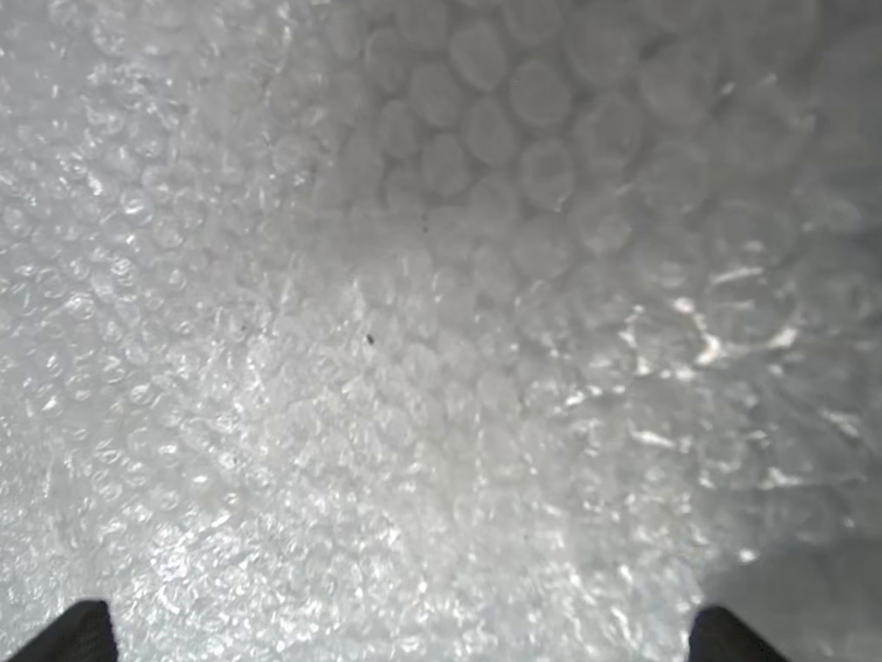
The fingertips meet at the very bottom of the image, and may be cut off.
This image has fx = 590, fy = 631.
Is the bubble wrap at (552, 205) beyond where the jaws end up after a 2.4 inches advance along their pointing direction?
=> no
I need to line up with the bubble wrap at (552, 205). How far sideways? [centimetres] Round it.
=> right: 2 centimetres
